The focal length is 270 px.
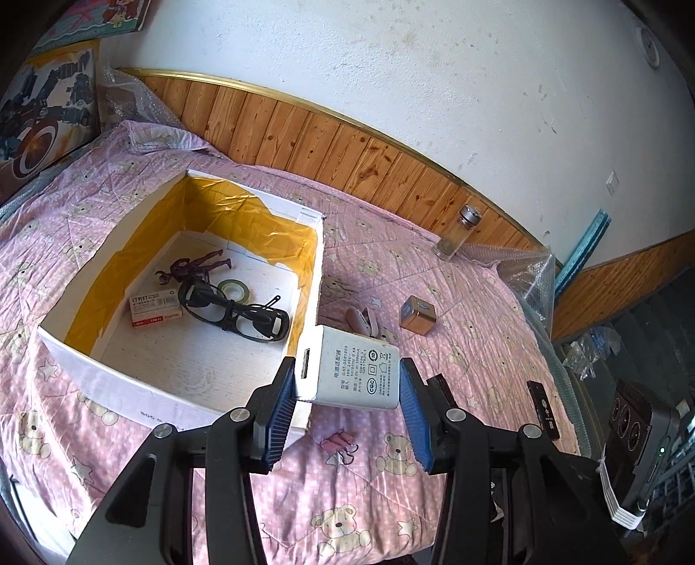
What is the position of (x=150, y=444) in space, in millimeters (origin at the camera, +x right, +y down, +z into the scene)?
(-59, 45, 54)

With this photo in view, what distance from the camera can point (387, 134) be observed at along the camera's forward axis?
64.2 centimetres

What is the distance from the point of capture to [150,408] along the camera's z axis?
0.473ft

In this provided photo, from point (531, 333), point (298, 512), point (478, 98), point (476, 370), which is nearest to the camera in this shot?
point (298, 512)

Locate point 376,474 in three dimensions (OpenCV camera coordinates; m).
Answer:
(0.035, 0.214, 0.265)

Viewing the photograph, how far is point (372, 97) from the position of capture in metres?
0.568

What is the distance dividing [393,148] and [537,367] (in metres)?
0.768

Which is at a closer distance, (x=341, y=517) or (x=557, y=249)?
(x=341, y=517)

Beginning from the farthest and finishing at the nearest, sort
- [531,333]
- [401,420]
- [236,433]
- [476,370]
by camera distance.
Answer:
[531,333], [476,370], [401,420], [236,433]

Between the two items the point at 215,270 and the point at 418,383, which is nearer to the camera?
the point at 418,383

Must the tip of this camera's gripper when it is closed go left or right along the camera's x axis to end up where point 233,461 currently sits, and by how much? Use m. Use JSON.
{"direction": "left", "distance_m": 0.030}

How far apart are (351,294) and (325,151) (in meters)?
0.450

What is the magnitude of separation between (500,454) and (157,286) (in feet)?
1.245

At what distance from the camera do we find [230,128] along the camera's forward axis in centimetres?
58.9

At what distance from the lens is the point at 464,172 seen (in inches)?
28.28

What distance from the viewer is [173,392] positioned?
22.7 centimetres

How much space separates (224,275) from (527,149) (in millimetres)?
935

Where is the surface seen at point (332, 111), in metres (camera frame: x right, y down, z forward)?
(-0.040, -0.488, 0.593)

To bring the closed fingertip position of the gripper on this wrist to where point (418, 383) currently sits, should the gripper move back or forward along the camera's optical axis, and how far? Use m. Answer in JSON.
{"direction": "back", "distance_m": 0.034}

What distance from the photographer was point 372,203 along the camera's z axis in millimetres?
785

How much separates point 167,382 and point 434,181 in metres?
0.814

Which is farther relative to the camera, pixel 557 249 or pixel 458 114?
pixel 557 249

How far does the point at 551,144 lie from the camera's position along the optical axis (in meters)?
0.606

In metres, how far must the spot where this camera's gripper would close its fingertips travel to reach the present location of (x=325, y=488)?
0.199

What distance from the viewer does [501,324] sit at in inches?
26.91

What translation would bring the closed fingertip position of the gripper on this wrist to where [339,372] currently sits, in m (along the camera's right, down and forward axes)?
(-0.003, -0.005, -0.032)

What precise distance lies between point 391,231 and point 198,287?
0.585 meters
